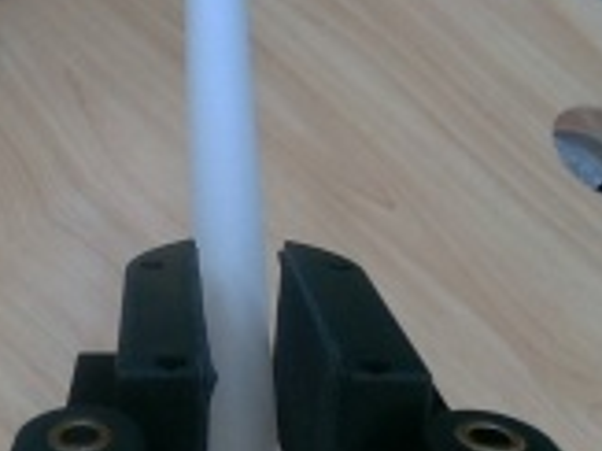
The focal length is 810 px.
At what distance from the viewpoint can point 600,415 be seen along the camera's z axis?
29.7cm

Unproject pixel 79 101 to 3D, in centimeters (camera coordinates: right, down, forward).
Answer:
(-8.5, -4.8, 30.2)

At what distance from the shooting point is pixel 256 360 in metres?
0.108

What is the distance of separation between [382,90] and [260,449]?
270 millimetres

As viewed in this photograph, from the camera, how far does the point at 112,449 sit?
68 mm

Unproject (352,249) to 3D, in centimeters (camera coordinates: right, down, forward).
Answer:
(1.8, 0.9, 30.4)

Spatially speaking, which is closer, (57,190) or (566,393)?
(57,190)

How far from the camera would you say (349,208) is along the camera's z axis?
0.313 meters

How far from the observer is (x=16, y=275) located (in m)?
0.255

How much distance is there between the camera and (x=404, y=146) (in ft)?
1.114

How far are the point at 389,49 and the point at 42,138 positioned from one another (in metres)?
0.160

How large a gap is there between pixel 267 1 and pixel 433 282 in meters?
0.146

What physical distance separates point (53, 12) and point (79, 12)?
0.035 ft

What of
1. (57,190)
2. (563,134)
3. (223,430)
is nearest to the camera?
(223,430)

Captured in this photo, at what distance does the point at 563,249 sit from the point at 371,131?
87mm

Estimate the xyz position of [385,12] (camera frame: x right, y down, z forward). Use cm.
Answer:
(3.6, -9.5, 38.0)

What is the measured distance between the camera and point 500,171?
34.8 cm

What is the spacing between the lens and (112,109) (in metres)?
0.305

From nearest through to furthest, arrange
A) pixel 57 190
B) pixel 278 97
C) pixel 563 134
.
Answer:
1. pixel 57 190
2. pixel 278 97
3. pixel 563 134

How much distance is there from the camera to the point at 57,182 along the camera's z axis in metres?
0.279

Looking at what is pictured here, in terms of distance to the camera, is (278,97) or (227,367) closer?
(227,367)

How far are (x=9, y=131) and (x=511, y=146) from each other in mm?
206

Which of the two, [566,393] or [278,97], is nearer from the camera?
[566,393]
